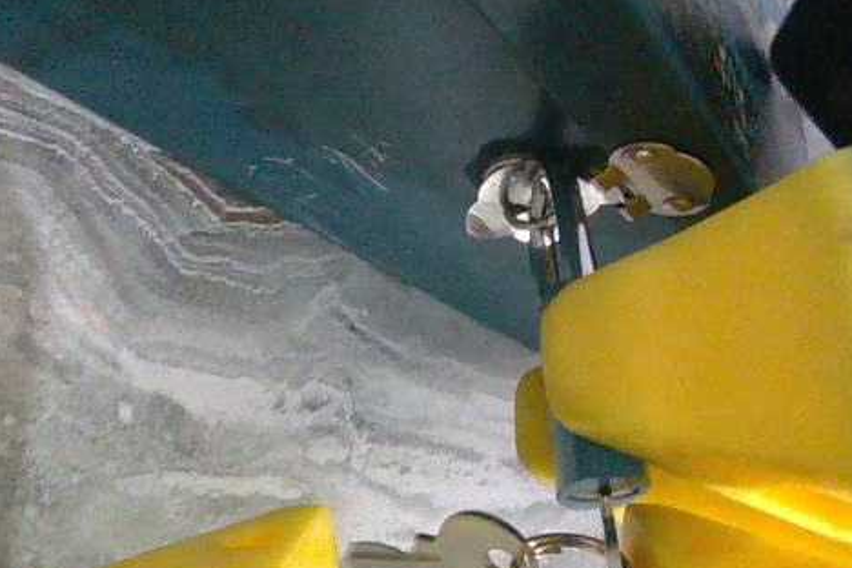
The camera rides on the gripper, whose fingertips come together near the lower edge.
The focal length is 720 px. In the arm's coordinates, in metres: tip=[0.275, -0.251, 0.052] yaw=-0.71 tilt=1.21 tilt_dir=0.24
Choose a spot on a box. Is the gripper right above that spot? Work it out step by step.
Box: pixel (241, 2)
Going straight down, the gripper lands at: (477, 544)
Gap right in the picture: about -0.048 m
Gap up in the picture: about 0.055 m
Picture right, in the arm's axes = (cos(yaw), sin(yaw)) = (cos(-0.71), sin(-0.71)) = (0.758, -0.652)
Picture up, in the arm's axes = (-sin(yaw), cos(yaw)) = (0.652, 0.758)
Move = gap right * picture right + gap up * picture up = -0.048 * (0.758, -0.652) + 0.055 * (0.652, 0.758) = (-0.001, 0.073) m
Target = tip + move = (0.275, -0.251) + (-0.001, 0.073) = (0.274, -0.178) m
Distance to move = sqrt((-0.001)^2 + 0.073^2) = 0.073 m
Lined up (within 0.02 m)? 0.073 >= 0.02, so no
